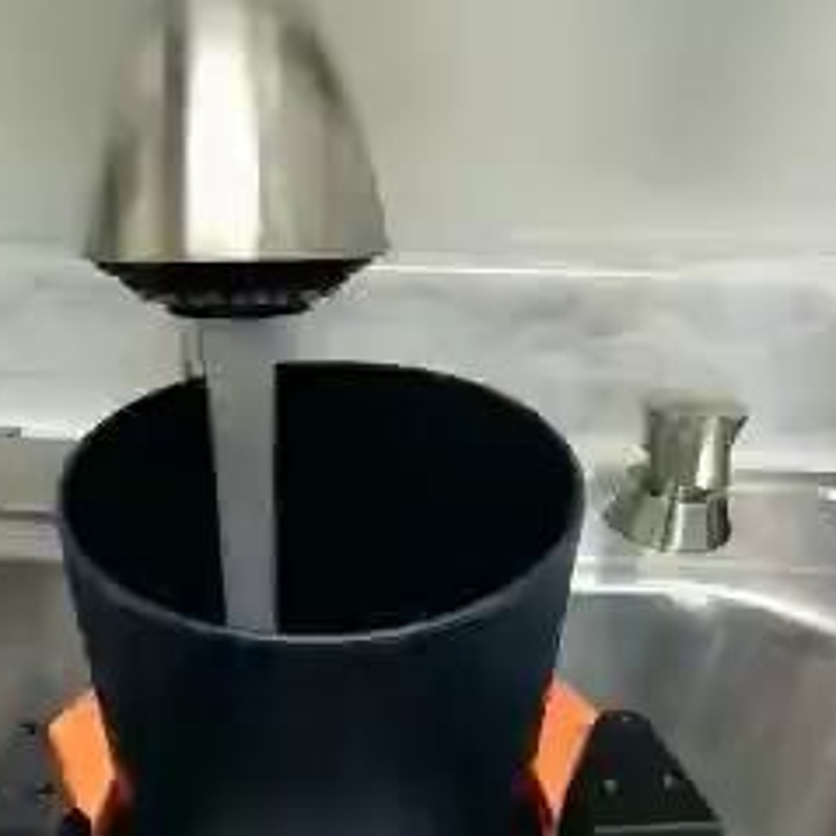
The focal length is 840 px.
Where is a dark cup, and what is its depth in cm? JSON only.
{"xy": [323, 771], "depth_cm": 9.4}
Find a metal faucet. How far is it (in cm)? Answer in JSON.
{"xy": [673, 508], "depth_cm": 35.0}
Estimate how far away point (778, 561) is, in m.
0.338
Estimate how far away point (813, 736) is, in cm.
30.3
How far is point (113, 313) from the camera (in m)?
0.440
